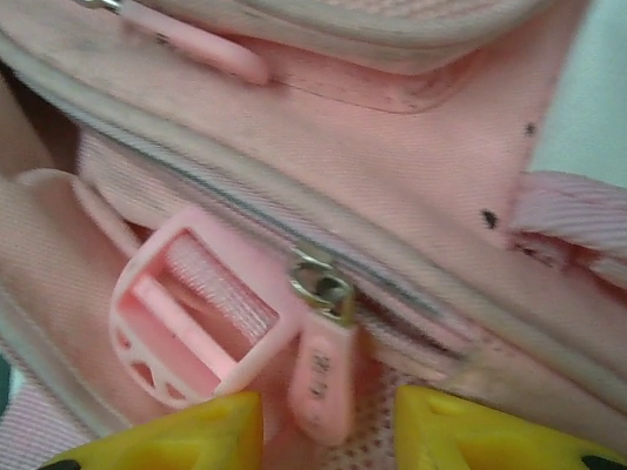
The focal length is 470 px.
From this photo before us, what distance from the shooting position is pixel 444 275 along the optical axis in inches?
3.17

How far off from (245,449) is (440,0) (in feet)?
0.286

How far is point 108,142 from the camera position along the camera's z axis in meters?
0.095

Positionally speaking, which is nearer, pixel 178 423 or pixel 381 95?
pixel 178 423

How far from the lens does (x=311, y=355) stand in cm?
8.4

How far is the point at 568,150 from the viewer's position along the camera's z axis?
0.086 meters

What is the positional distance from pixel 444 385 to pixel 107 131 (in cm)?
8.1

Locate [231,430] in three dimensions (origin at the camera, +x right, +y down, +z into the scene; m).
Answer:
(-0.013, 0.031, 0.072)

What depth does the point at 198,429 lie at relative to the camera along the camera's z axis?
0.237ft

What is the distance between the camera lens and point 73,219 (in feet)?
0.310

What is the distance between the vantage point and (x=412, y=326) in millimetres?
83

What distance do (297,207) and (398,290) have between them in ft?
0.076

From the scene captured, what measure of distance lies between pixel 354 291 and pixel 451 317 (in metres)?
0.017

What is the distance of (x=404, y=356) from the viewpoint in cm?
8.7

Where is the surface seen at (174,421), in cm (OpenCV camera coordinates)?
(-2.3, 3.0, 7.5)

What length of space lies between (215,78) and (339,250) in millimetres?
45

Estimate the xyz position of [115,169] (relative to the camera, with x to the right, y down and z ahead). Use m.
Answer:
(-0.041, -0.013, 0.096)

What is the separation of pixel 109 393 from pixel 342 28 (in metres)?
0.082

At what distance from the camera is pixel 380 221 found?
0.084 meters
